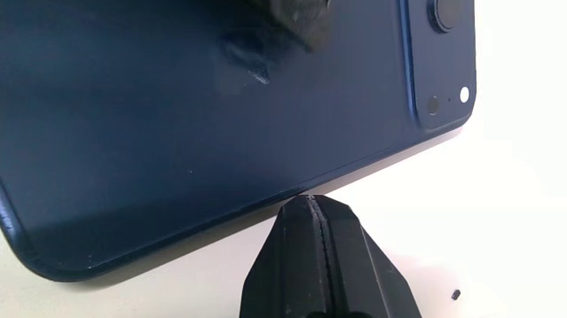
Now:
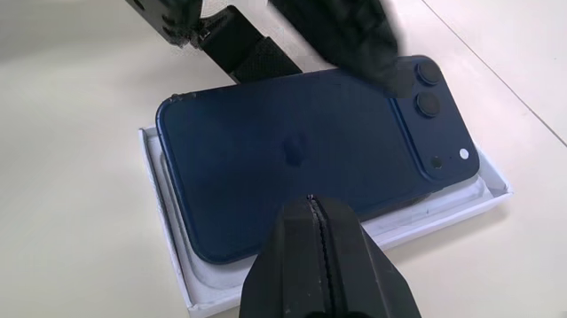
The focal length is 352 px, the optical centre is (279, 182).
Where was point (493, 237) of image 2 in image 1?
out of view
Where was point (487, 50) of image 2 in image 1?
out of view
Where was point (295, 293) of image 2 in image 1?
on the gripper
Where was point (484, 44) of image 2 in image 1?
out of view
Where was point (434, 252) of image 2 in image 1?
out of view
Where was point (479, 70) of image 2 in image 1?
out of view
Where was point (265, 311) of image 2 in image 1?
on the gripper
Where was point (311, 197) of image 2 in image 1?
on the gripper
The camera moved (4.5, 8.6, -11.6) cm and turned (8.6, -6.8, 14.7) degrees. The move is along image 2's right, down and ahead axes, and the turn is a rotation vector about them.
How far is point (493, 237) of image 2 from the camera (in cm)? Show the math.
Match in image 1: out of view, so can't triangulate
Depth by eye ≈ 19.7 cm
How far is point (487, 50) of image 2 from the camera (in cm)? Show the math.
Match in image 1: out of view, so can't triangulate
Depth by eye ≈ 30.2 cm
